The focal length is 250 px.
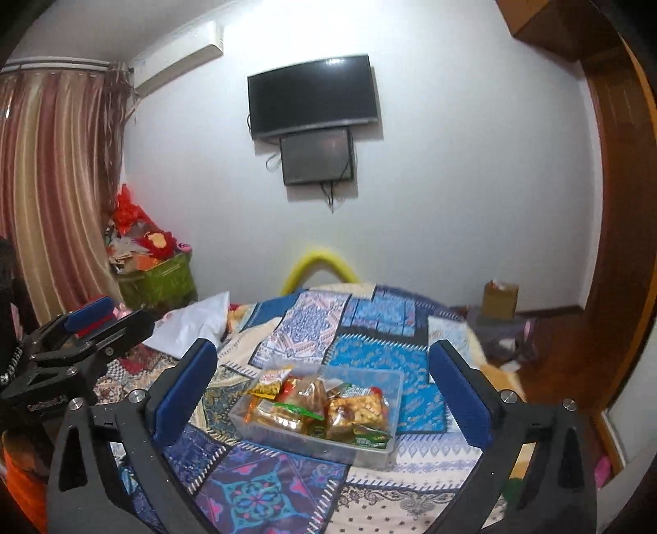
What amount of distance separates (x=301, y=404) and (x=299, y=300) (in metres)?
0.448

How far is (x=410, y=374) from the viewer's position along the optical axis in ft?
1.493

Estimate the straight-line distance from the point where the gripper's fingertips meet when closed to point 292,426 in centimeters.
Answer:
27.6

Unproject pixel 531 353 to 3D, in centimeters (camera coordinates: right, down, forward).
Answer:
(118.5, 45.2, 100.6)

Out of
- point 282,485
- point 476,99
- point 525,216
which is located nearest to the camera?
point 282,485

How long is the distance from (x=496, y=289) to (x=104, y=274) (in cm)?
242.9

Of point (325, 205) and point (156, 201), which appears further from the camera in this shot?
point (156, 201)

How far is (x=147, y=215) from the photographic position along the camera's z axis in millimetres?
1699

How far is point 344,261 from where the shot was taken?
5.011 feet

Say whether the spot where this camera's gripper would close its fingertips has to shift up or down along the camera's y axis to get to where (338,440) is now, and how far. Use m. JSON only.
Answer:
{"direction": "down", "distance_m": 0.193}

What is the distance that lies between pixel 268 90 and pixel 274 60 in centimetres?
27.8

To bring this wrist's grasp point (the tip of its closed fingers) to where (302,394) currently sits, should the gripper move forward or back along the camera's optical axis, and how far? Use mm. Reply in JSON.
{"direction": "forward", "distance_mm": 214}

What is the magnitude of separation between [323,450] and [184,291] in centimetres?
167.6

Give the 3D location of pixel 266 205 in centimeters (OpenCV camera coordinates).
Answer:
(-33.6, -41.3, 149.9)

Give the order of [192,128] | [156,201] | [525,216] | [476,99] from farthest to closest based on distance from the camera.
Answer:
[156,201]
[192,128]
[525,216]
[476,99]

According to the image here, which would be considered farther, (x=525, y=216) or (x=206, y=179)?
(x=206, y=179)

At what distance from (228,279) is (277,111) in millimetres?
1176

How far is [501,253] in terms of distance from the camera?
1.292m

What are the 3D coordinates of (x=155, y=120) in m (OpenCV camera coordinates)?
(-1.298, -1.193, 1.412)

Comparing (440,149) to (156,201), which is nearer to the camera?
(440,149)

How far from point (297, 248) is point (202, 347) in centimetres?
147.1

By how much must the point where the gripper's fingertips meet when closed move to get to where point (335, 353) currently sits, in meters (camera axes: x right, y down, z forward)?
(0.030, 0.144, 0.420)

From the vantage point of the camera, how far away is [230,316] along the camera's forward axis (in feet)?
3.054

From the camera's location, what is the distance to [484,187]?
1.187 meters

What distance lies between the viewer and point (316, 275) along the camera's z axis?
5.173 ft

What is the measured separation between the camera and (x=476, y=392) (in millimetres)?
72

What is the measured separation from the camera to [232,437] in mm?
368
